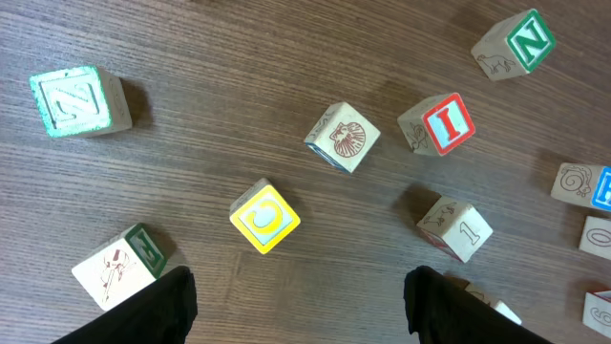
Suppose the frame were flipped horizontally; would the yellow cube at (263, 218) then be leftward of the small wooden cube at (435, 123)?
Answer:
no
Which way should the gripper drift, right or left, to steer clear of the green-faced cube at (516, 44)?
Answer:
left
Going left to right through the image, is the yellow cube at (263, 218) the first of the small wooden cube at (435, 123) and the yellow cube at (263, 218) you would count?
Answer:
yes
In a horizontally flipped print of this photo, which half, right or left, should you tell a friend to check for the green-faced cube at (516, 44)?
Answer:
left
